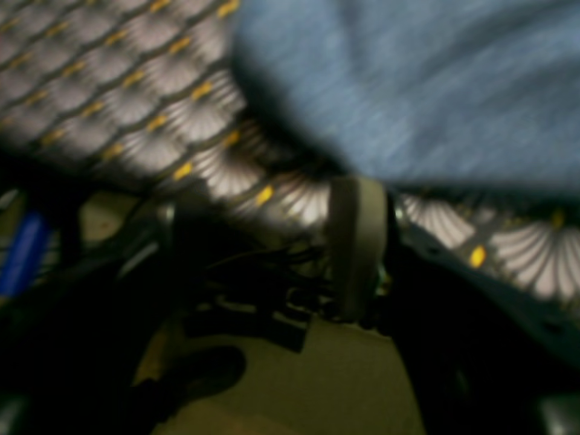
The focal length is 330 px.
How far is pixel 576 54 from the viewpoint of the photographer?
112 mm

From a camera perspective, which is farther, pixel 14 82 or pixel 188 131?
pixel 14 82

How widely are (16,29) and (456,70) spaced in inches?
9.20

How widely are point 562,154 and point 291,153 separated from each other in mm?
91

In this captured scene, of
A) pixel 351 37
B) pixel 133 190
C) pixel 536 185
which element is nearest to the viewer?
pixel 536 185

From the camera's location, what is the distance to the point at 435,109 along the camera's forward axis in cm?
12.1

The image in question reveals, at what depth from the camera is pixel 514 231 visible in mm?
111

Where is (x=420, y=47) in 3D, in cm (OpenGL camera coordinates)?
(4.8, 6.3, -12.5)

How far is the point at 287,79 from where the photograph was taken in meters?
0.130

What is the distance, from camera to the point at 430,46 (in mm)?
124

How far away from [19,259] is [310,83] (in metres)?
0.218

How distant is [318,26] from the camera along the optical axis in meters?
0.133

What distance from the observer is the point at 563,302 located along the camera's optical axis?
4.15 inches

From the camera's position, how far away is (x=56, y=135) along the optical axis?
16.5cm

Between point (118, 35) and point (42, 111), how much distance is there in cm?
5.8

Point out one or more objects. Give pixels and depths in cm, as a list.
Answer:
- shirt (454, 90): 12.1 cm

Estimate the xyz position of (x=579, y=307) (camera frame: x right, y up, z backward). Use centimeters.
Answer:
(8.9, -2.8, -10.4)

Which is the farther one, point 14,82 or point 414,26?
point 14,82
